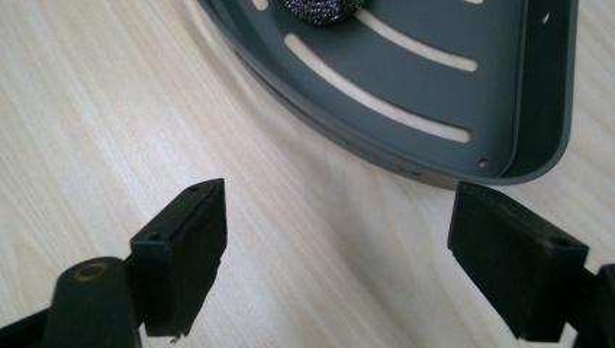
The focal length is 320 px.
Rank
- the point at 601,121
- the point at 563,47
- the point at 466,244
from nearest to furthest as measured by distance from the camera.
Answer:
the point at 466,244
the point at 563,47
the point at 601,121

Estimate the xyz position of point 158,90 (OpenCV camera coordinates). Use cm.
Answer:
(-8.7, -4.9, 18.5)

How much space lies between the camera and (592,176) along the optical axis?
166mm

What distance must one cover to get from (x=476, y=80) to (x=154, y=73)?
0.185 meters

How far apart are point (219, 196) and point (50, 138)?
0.165 meters

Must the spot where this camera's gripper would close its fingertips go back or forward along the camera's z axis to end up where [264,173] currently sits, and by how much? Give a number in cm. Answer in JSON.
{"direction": "forward", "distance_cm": 6.4}

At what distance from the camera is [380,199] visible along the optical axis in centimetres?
17.1

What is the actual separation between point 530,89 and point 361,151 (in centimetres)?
9.4

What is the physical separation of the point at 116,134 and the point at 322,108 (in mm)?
122

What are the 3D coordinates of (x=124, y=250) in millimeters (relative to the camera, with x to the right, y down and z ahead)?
(-103, 43, 177)

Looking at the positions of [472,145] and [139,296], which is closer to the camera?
[139,296]

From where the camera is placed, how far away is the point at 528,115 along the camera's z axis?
0.523ft

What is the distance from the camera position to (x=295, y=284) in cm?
16.9

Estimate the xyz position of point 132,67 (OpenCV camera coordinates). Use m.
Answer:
(-0.105, -0.064, 0.188)

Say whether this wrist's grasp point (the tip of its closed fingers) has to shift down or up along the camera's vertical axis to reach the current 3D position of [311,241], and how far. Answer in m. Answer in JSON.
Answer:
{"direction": "down", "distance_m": 0.030}

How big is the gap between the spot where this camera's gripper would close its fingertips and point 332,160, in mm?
64

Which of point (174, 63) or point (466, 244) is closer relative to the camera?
point (466, 244)

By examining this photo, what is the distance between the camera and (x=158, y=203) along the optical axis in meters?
0.178

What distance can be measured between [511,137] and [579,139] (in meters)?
0.038

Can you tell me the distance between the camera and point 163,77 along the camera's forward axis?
18.6 centimetres

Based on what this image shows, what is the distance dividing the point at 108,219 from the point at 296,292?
0.115 meters

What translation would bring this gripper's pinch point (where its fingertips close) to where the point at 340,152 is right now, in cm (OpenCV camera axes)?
(1.0, -1.8, 6.3)

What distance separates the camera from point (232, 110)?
0.595ft

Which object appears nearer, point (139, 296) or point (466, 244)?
point (139, 296)

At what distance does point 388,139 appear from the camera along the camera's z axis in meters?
0.173

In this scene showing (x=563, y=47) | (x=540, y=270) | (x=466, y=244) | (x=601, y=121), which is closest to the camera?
(x=540, y=270)

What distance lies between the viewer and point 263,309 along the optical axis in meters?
0.169
